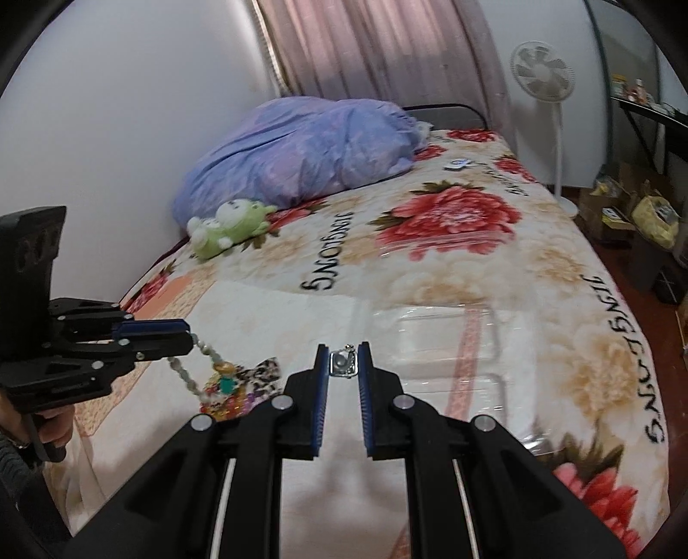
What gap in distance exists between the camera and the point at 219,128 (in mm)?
932

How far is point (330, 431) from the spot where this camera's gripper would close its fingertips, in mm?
137

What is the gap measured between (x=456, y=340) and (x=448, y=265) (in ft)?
0.427

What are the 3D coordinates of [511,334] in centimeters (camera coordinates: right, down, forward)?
(17.2, 4.9, 23.0)

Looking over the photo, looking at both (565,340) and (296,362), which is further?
(296,362)

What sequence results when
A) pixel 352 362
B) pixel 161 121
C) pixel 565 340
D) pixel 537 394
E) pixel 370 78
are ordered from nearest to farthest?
pixel 352 362
pixel 537 394
pixel 565 340
pixel 161 121
pixel 370 78

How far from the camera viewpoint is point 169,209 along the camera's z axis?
784 millimetres

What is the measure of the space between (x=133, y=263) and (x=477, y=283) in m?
0.950

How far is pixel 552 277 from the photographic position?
0.276 meters

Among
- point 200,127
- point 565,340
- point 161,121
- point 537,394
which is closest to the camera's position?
point 537,394

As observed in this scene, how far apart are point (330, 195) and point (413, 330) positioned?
0.573m

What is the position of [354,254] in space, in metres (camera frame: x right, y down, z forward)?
(0.016, -0.054, 0.435)

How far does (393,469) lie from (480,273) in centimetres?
25.9

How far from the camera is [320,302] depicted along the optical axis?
362 millimetres

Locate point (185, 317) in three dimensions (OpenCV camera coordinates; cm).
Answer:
(-29.7, 5.7, 42.9)

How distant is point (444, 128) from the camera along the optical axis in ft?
3.894

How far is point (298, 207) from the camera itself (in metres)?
0.724

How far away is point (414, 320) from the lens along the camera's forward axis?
29.2cm

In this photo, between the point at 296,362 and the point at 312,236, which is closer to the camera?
the point at 296,362

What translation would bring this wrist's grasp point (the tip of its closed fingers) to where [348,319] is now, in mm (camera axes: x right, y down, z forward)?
(5, 4, 193)

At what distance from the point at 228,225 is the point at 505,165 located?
2.777 feet

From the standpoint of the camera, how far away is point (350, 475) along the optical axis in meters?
0.181

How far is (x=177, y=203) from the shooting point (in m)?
0.725

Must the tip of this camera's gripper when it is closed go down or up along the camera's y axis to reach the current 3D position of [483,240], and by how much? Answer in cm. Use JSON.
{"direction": "up", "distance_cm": 11.0}

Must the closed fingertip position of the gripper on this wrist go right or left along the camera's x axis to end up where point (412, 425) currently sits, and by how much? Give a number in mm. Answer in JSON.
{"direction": "right", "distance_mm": 19}

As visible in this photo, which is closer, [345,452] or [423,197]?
[345,452]

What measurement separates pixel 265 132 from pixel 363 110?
0.354 meters
